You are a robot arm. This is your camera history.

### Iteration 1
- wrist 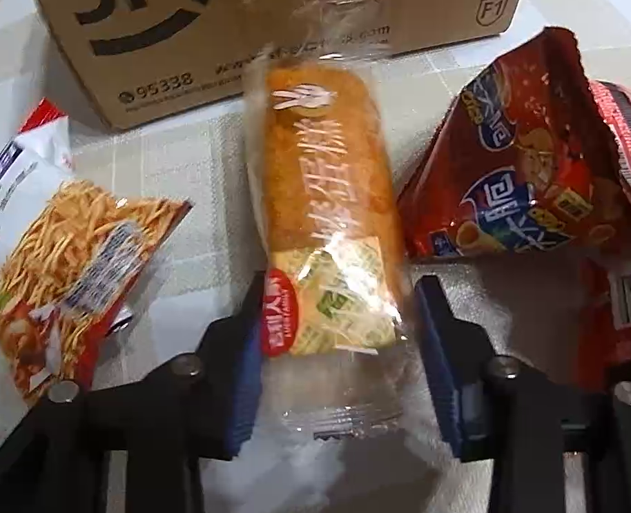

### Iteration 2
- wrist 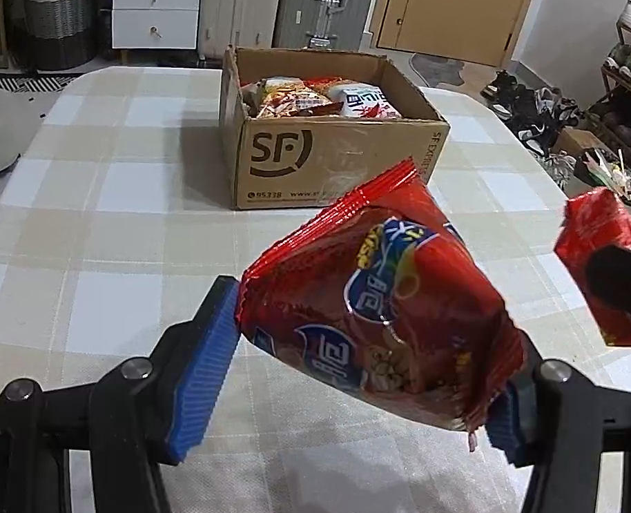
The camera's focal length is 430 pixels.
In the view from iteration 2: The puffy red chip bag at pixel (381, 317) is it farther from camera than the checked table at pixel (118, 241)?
No.
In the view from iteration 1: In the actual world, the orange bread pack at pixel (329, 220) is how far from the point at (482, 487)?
Around 13.2 cm.
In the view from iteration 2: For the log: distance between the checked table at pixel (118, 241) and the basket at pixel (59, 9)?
About 170.1 cm apart.
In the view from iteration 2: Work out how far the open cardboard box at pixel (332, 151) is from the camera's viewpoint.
Depth: 47.7 cm.
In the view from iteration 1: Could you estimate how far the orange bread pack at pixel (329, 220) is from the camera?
13.4 cm, roughly.
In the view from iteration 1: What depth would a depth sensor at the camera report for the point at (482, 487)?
That's 15.4 cm.
